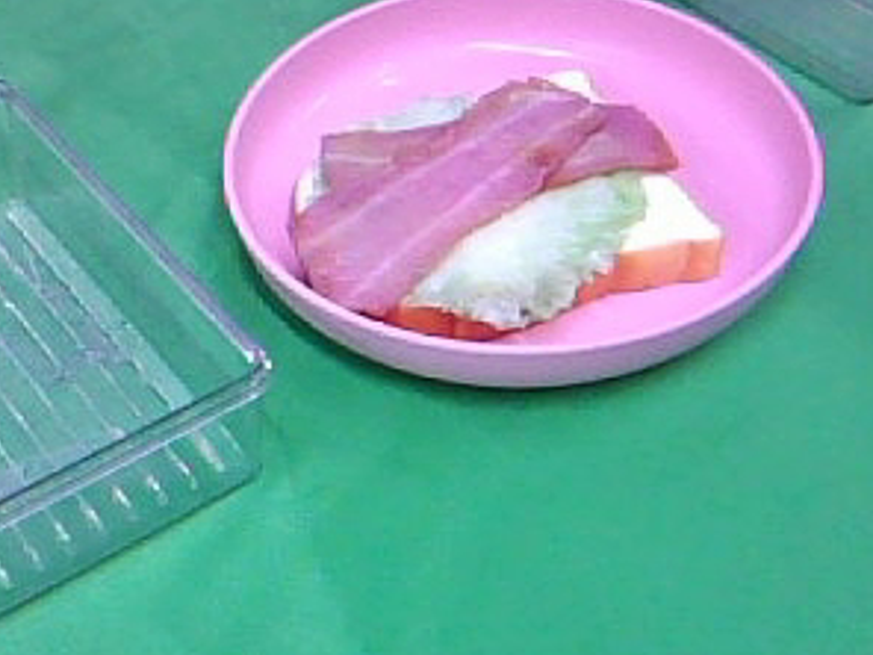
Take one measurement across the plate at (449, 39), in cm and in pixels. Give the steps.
Real size ≈ 20.7 cm
Opposite edges: (225, 182), (821, 182)
Apparent size = 821 − 225 = 596 px
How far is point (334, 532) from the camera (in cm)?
45.1
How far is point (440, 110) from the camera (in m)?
0.541
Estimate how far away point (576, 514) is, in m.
0.451
